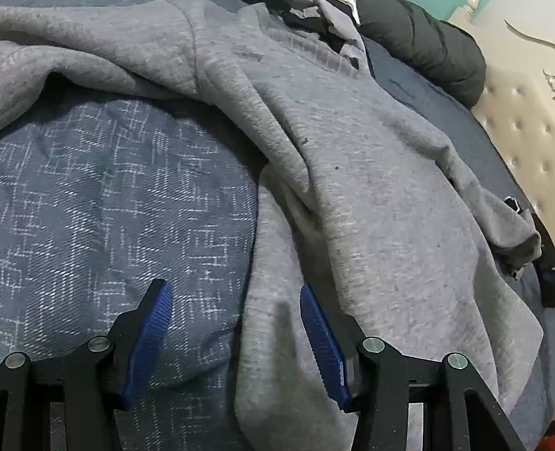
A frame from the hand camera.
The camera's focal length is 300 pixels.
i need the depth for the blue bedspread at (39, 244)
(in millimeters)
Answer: 105
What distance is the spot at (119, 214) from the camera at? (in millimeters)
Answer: 138
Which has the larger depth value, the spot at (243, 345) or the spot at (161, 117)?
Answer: spot at (161, 117)
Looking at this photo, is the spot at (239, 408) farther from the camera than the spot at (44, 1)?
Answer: no
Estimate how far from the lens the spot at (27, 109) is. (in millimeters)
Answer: 115
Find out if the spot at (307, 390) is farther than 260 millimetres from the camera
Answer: no
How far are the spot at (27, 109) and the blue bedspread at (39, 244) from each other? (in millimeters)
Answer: 80
